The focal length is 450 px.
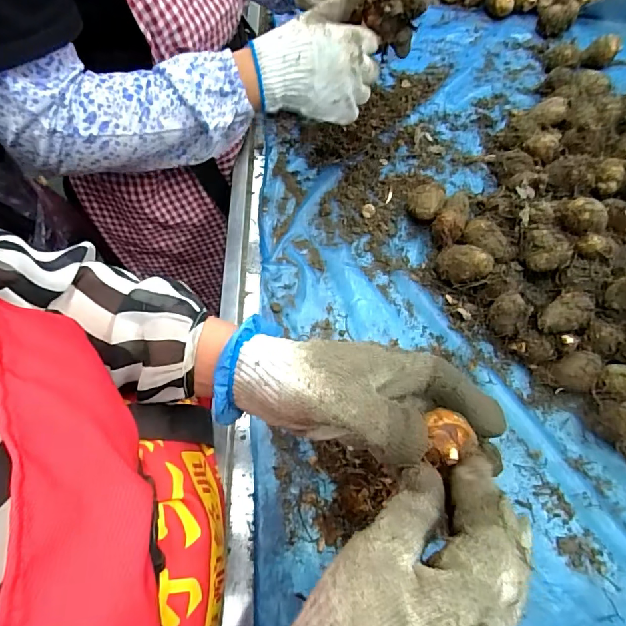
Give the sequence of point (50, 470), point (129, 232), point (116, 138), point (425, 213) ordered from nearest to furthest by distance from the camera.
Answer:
point (50, 470) < point (116, 138) < point (425, 213) < point (129, 232)

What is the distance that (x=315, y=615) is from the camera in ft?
0.745

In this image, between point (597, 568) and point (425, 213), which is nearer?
point (597, 568)

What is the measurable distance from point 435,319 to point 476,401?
241mm

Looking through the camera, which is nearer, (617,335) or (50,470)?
(50,470)

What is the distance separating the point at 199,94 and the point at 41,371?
1.022 feet

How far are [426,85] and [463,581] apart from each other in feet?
2.215

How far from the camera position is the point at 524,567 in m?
0.224

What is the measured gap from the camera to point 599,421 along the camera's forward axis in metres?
0.438

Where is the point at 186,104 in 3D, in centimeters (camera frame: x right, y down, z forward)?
(-11.8, -19.5, 41.9)

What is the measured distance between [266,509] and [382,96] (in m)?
0.592

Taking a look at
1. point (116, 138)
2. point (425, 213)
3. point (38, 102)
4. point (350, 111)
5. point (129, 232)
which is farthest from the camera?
point (129, 232)

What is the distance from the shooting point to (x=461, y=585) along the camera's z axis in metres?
0.205

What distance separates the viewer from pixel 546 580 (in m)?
0.392

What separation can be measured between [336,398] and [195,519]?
135 mm

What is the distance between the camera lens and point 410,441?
25.0 centimetres

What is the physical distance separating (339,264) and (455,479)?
332 mm

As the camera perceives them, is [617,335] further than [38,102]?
Yes

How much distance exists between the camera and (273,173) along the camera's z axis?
0.614 meters

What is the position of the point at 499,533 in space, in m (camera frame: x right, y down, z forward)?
(0.090, 0.107, 0.216)

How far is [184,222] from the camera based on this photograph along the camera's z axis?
595 millimetres

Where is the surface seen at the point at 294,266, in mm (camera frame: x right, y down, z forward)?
(-23, -57, 539)

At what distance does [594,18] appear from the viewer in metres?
0.747
